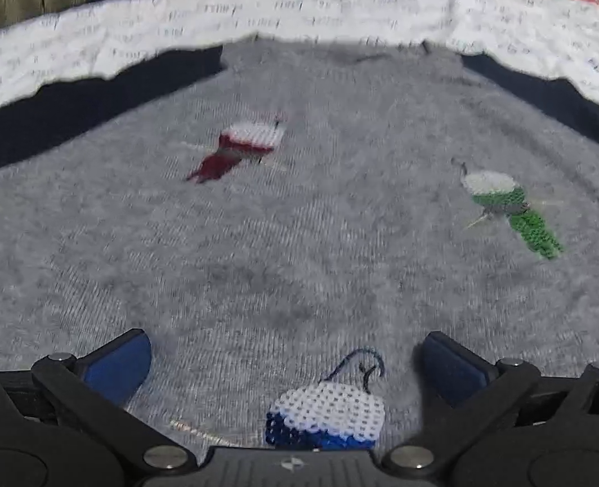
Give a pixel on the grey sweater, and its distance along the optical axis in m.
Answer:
(296, 265), 0.163 m

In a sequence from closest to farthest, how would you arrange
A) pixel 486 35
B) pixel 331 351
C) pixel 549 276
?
pixel 331 351
pixel 549 276
pixel 486 35

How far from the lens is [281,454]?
6.2 centimetres

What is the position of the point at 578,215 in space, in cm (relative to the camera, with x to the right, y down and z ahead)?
(14.7, -1.4, 18.5)

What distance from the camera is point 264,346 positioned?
0.14 meters

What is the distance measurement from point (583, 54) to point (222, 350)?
19.72 inches

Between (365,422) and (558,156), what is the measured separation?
8.03 inches

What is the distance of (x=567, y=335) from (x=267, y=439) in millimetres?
118

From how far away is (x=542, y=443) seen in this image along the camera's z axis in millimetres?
58

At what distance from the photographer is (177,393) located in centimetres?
12.5

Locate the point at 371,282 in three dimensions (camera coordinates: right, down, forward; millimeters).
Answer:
(27, 15, 157)

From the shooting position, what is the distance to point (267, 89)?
0.27m

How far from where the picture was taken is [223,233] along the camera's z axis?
176 mm

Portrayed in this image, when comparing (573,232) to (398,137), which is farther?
(398,137)

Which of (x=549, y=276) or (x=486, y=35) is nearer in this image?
(x=549, y=276)

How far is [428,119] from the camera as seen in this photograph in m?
0.25

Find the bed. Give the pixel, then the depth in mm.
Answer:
[14, 45], 420 mm

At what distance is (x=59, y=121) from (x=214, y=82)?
0.12 meters

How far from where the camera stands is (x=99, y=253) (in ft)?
0.55
